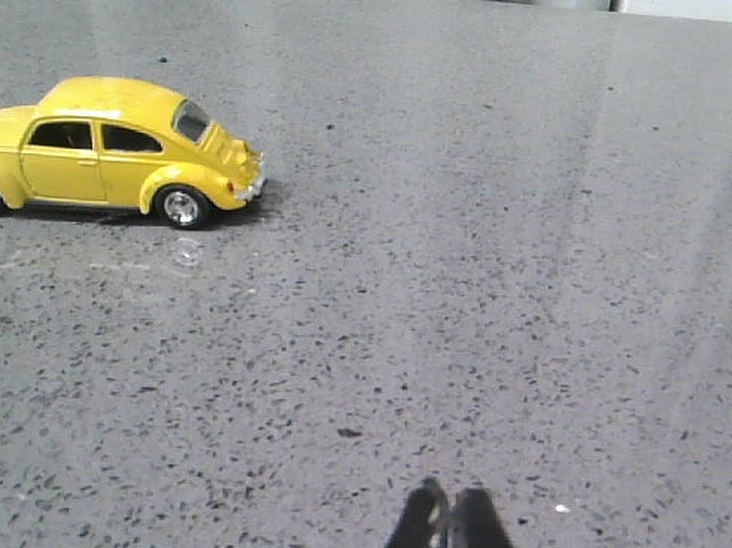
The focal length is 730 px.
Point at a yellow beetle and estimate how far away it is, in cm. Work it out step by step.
Position in the image: (114, 142)
Edge pixels: (113, 208), (120, 77)
Size in pixels = √((120 − 113)² + (208 − 77)²) = 131 px
True size ≈ 4.7 cm
Depth = focal length × true size ÷ size in pixels = 730 × 4.7 ÷ 131 = 26.2 cm
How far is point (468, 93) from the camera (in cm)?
41.0
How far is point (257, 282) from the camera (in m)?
0.240
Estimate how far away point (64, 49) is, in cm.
40.4
